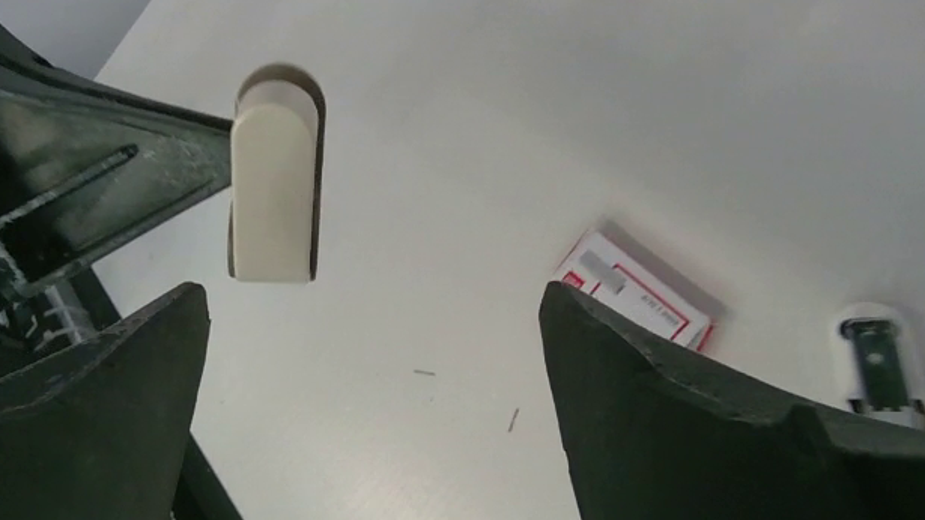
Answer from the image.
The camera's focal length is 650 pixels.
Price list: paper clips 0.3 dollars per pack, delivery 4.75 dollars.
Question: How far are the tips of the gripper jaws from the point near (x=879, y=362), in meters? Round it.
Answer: 0.22 meters

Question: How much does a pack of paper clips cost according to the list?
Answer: A pack of paper clips costs 0.3 dollars.

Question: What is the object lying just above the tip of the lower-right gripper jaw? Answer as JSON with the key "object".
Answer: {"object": "small box"}

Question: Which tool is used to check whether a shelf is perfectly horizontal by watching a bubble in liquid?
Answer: A spirit level is used to check that a shelf is horizontal.

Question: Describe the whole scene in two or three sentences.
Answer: Dark gripper parts reach in from the left and bottom over a plain, pale surface. A small white box with red printing lies right of centre, and a white item with a dark green inset is at the right edge. A cream-coloured piece with a rounded top is at the upper left, next to a dark arm.

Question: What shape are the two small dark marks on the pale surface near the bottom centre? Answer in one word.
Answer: Lines

